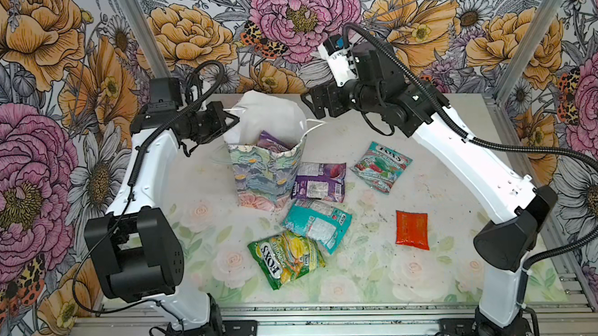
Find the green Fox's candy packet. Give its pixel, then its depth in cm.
(289, 252), 84.5 cm
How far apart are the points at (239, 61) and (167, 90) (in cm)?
51.9
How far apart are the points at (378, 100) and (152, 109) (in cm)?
43.3
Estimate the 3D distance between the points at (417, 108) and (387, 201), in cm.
51.6
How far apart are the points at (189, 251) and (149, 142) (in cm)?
45.0
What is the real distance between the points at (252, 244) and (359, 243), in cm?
27.6
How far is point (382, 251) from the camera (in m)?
0.89
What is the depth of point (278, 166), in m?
0.80
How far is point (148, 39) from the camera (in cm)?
105.9
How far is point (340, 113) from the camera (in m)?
0.67
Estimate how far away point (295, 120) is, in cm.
91.9
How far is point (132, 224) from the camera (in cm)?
46.7
